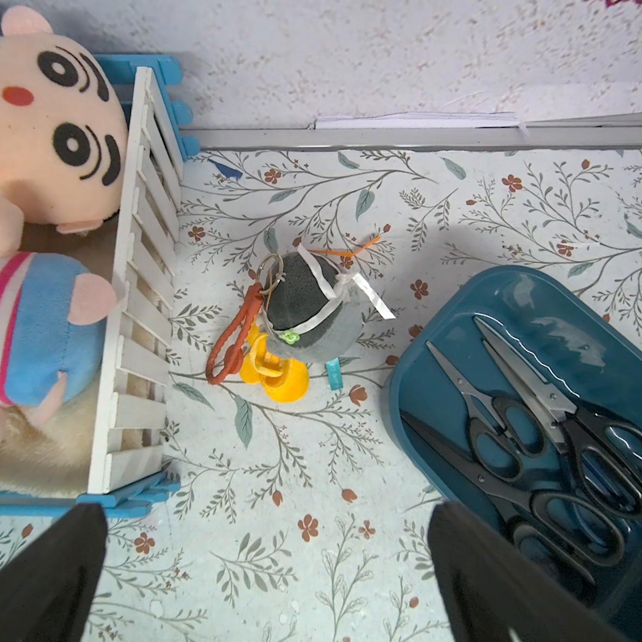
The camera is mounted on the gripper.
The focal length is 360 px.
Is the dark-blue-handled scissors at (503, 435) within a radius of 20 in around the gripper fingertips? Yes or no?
Yes.
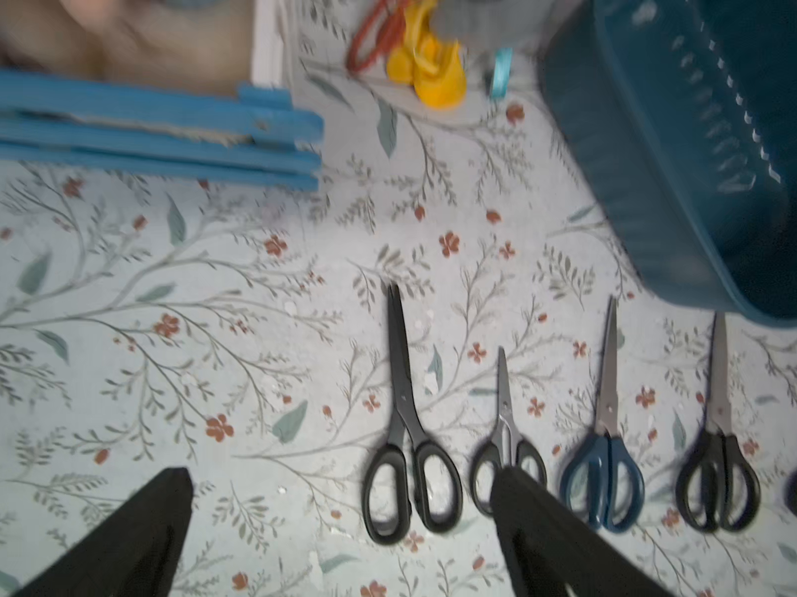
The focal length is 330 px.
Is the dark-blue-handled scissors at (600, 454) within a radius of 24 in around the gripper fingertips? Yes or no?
Yes.
